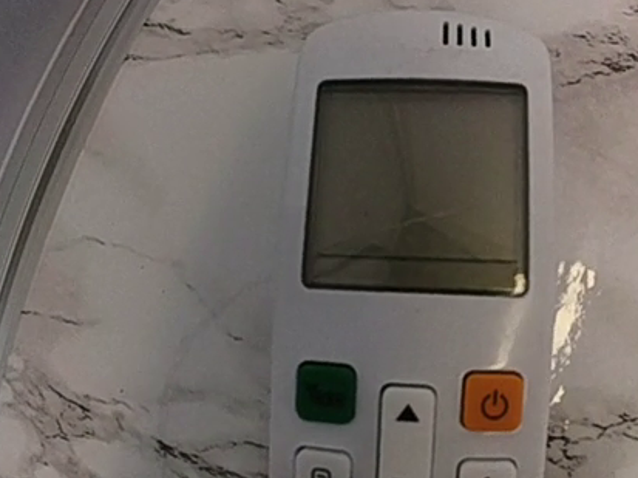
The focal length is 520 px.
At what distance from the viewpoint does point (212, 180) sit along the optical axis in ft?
0.371

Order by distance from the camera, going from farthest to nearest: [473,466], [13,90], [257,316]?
[13,90] > [257,316] > [473,466]

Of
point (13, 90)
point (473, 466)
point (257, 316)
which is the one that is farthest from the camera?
point (13, 90)

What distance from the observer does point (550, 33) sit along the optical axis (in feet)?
0.338

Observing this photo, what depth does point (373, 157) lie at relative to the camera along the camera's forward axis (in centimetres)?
8.5

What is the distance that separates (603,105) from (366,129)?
0.056 m

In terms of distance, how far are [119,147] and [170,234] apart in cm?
2.6

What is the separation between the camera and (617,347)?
0.092m

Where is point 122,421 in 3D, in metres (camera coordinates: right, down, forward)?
(-0.046, 0.041, 0.110)

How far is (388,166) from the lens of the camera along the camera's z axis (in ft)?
0.276

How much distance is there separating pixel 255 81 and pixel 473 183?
0.058 metres

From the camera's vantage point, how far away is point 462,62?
0.084m

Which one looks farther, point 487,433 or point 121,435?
point 121,435

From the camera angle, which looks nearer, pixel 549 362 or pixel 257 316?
pixel 549 362

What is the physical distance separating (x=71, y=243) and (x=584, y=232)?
11.7cm

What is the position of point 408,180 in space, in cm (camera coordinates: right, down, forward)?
(1.4, -1.0, 8.3)

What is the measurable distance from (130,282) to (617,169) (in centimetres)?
11.0

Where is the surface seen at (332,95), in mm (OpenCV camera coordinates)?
(2, -25, 88)

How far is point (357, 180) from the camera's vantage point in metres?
0.085

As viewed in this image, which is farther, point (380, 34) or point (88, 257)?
point (88, 257)

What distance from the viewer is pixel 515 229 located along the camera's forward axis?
0.078 meters

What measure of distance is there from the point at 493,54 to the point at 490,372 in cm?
5.3

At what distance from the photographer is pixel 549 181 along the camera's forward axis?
0.257 feet
